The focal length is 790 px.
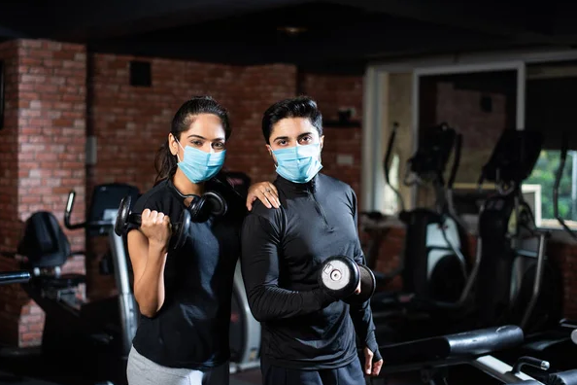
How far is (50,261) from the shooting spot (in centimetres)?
564

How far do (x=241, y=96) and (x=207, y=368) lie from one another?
5.90 m

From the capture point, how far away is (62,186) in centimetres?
632

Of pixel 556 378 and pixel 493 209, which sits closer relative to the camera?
pixel 556 378

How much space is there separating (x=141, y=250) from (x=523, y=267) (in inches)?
190

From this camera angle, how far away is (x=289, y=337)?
84.8 inches

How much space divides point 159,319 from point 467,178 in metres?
5.80

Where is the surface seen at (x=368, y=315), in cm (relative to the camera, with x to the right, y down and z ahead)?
(24, 37, 238)

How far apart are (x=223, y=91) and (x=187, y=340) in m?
5.86

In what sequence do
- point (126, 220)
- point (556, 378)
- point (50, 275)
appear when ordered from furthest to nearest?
point (50, 275) > point (556, 378) > point (126, 220)

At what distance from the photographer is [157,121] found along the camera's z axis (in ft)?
24.1

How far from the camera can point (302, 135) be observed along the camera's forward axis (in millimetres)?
2244

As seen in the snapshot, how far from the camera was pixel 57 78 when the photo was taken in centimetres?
622

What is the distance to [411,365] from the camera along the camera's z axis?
3.11 m

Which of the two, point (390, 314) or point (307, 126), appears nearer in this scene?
point (307, 126)

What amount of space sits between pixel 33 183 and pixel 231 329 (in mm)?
2134

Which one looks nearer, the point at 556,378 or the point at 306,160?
the point at 306,160

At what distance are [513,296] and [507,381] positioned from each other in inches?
130

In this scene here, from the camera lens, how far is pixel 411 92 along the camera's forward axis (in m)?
8.00

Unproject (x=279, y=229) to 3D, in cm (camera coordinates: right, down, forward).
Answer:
(-3, 10, 215)

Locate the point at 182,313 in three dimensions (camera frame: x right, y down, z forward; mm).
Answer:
(-290, 330, 2146)

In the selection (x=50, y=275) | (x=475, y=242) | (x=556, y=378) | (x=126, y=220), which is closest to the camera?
(x=126, y=220)

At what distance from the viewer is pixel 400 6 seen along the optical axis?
16.5 ft
